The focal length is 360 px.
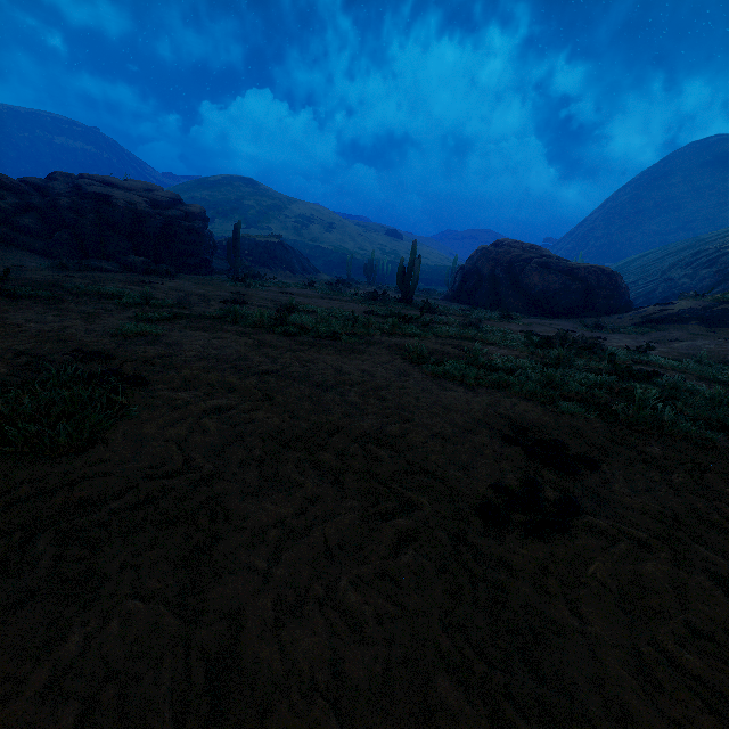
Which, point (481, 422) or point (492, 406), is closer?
point (481, 422)

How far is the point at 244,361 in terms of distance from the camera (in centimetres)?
494

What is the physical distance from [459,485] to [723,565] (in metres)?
1.49

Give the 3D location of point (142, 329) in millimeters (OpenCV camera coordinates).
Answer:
(-3490, -547, 5742)

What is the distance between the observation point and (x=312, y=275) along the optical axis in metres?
38.5

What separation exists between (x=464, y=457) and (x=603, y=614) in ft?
4.61

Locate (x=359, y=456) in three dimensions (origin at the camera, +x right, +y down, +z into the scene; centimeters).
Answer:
(-4, 70, 277)

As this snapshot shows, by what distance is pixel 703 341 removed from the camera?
13.6m

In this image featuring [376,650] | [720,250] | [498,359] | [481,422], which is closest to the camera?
[376,650]

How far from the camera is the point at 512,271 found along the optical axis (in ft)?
75.4

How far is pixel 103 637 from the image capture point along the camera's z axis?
127cm

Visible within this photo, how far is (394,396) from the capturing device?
14.0 ft

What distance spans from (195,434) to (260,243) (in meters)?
36.3

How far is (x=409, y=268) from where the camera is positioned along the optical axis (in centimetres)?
1716

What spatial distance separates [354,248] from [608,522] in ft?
236

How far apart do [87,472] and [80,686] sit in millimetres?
1361

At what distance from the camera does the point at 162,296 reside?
33.2 feet

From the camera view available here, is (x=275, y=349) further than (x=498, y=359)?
No

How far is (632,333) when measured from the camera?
53.5ft

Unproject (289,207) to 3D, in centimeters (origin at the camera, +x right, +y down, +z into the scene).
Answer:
(-1554, -3263, 7594)

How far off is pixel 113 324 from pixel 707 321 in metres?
21.7

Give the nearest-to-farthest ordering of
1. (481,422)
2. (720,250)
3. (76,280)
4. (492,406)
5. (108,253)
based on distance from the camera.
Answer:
(481,422) → (492,406) → (76,280) → (108,253) → (720,250)

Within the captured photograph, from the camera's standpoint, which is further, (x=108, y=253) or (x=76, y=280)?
(x=108, y=253)
